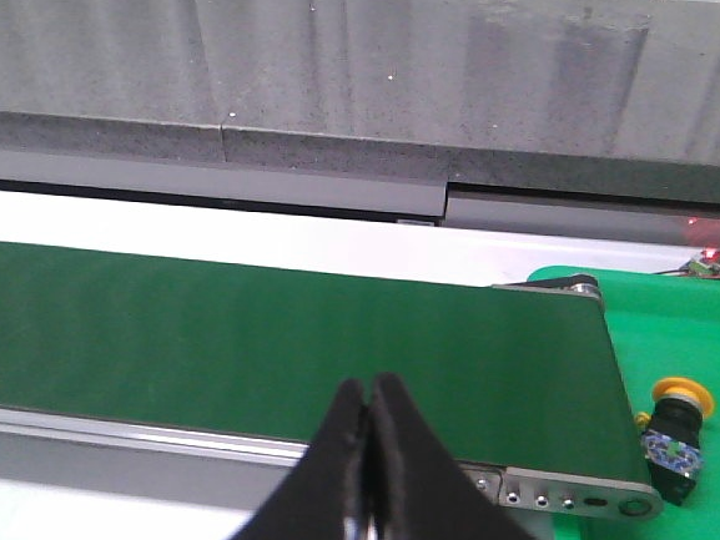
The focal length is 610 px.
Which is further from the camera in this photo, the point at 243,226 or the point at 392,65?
the point at 392,65

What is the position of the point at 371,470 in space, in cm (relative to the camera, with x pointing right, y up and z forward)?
(0.2, -2.9, 9.0)

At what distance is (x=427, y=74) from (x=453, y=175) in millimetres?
185

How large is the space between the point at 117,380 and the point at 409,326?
0.599ft

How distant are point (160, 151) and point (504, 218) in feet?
1.14

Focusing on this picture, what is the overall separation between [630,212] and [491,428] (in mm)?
350

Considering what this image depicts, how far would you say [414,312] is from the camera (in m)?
0.42

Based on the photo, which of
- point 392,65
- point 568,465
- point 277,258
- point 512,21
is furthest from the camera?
point 512,21

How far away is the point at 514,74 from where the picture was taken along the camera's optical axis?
71.7 cm

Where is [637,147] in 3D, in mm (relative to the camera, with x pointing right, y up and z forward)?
(257, 113, 569)

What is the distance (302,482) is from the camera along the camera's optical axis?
0.260ft

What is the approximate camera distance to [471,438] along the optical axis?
339 mm

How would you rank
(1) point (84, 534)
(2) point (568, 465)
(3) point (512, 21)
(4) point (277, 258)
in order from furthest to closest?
(3) point (512, 21)
(4) point (277, 258)
(1) point (84, 534)
(2) point (568, 465)

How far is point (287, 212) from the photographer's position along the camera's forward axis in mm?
647

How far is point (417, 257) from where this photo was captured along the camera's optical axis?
584 mm

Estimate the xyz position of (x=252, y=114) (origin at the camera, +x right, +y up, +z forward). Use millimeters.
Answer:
(-105, 153, 602)

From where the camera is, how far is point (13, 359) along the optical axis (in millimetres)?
376

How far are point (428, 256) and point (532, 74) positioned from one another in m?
0.28

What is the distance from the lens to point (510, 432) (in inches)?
13.49

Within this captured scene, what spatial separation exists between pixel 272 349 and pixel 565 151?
0.34 m

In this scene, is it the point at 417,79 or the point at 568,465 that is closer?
the point at 568,465

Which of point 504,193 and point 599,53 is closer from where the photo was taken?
point 504,193

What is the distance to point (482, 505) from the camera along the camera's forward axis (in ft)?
0.24
